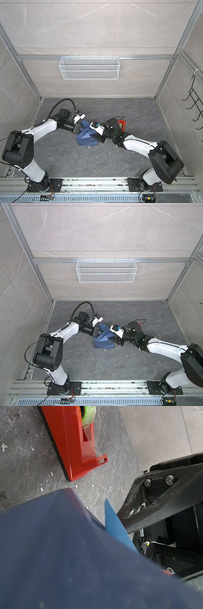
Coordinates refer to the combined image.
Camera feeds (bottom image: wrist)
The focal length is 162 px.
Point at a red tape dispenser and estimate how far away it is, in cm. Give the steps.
Pixel: (73, 433)
Edges: (50, 432), (95, 415)
Size in the image = √((95 - 50)² + (432 - 415)²) = 48 px
True size ≈ 8.0 cm
Depth = focal length · true size / size in the image = 162 · 8.0 / 48 = 27.0 cm
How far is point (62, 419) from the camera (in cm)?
25.8
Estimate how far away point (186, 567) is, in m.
0.122
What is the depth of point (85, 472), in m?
0.281
